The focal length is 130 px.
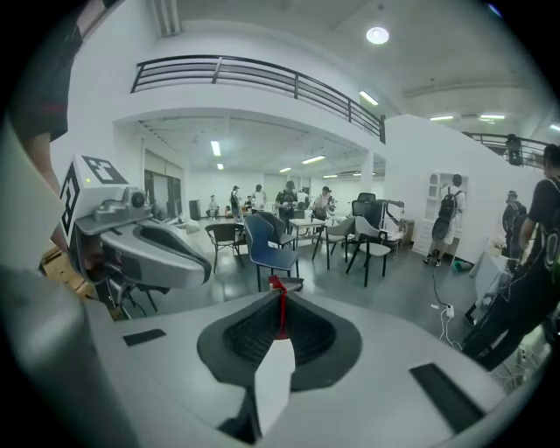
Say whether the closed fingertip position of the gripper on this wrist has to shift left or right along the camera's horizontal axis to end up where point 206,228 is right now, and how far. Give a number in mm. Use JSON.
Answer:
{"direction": "left", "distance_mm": 1002}

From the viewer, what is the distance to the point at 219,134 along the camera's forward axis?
2.826 metres

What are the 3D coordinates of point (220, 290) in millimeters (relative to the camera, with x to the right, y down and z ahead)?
(-729, 762, 1399)

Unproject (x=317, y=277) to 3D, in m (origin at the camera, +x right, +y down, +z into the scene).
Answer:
(0.474, 0.705, 1.698)

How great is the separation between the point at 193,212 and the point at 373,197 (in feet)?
20.976

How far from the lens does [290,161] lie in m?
5.052

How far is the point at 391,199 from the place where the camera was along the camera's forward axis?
3331 mm

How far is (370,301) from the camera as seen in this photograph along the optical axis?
120.5 cm

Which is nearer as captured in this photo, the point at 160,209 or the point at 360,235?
the point at 360,235

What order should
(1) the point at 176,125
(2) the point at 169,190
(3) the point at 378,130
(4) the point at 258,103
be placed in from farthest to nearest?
(2) the point at 169,190 → (3) the point at 378,130 → (1) the point at 176,125 → (4) the point at 258,103

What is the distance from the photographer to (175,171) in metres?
4.131

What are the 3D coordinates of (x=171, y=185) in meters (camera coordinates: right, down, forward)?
(-4.167, -1.515, 4.026)

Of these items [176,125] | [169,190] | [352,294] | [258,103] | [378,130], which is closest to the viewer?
[352,294]

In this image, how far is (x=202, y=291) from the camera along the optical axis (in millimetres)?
1329

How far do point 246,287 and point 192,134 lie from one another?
3.781m

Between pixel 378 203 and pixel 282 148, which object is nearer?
pixel 378 203

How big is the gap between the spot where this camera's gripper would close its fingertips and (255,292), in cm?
150.8

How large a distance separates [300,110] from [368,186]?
2628 mm

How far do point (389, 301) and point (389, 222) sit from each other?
196.0 centimetres

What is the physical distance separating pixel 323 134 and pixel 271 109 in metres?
1.281

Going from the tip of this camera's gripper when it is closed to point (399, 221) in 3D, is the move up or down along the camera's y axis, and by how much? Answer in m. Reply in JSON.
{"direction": "up", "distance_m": 0.147}

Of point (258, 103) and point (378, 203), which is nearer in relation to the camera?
point (258, 103)

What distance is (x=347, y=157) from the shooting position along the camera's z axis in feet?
13.161

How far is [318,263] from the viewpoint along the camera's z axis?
2065 mm

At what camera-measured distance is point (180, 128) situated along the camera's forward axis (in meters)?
2.202

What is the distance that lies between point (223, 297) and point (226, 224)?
0.873m

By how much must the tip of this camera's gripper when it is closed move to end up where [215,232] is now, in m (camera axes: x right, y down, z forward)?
(-0.850, 0.028, 1.486)
